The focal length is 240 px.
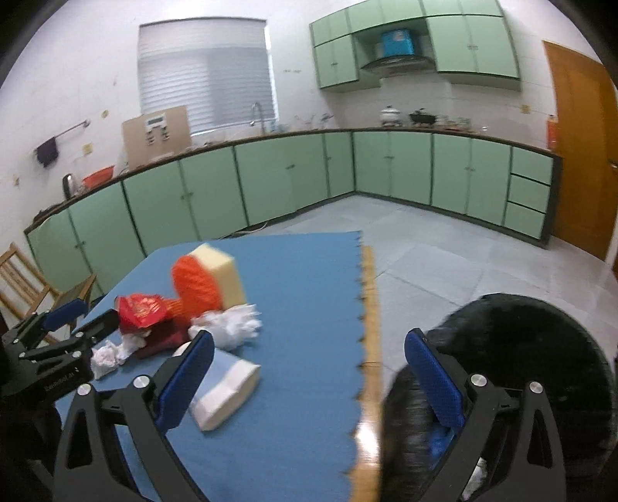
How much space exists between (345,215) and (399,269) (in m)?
0.948

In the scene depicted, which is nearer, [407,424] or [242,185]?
[407,424]

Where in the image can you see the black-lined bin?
[521,347]

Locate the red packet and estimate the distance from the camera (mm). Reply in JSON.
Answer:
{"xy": [143, 309], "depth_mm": 239}

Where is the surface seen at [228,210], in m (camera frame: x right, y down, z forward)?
(-0.632, -0.410, 1.745)

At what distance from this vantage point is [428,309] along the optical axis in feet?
3.177

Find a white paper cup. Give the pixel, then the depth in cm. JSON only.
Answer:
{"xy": [228, 390], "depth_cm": 17.8}

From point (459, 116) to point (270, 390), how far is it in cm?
273.0

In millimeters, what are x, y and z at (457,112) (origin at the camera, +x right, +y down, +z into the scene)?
(1520, -1553, 1716)

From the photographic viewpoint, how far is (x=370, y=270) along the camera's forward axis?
39.0 centimetres

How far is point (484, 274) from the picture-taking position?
110.0 centimetres

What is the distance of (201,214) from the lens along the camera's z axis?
1612mm

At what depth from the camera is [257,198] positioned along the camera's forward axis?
187.6cm

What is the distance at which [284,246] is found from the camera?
477 millimetres

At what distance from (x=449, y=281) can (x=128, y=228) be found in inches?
79.08

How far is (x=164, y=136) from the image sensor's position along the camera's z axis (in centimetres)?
136.4

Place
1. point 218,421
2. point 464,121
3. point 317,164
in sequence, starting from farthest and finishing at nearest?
point 317,164, point 464,121, point 218,421

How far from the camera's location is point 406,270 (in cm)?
124.8

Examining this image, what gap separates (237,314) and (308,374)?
0.108 m

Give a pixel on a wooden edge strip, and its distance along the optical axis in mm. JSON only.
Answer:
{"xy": [370, 309], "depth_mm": 304}

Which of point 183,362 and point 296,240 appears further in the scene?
point 296,240
